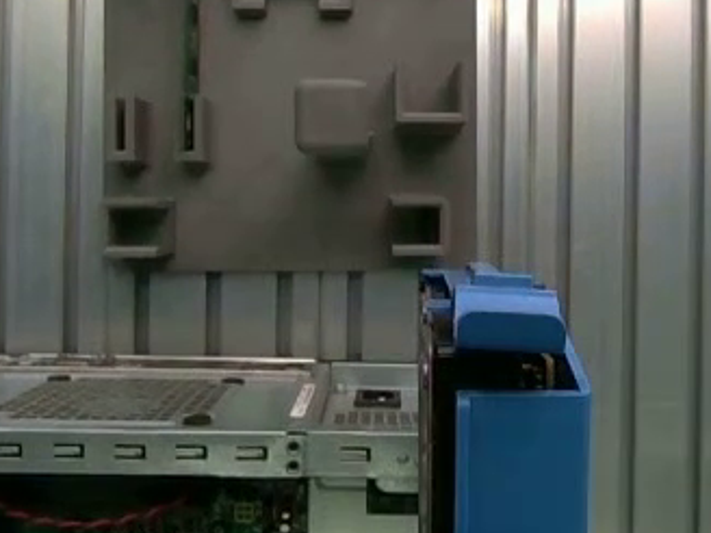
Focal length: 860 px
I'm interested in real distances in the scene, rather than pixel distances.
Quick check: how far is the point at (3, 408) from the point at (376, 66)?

Straight line: 25.6cm.

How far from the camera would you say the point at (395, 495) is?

Roughly 33.3cm from the viewpoint.

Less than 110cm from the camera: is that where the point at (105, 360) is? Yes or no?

yes

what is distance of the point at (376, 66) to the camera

Somewhere near 47.6cm.

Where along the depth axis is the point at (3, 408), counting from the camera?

Around 35.5cm.

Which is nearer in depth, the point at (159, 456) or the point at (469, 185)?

The point at (159, 456) is nearer the lens.

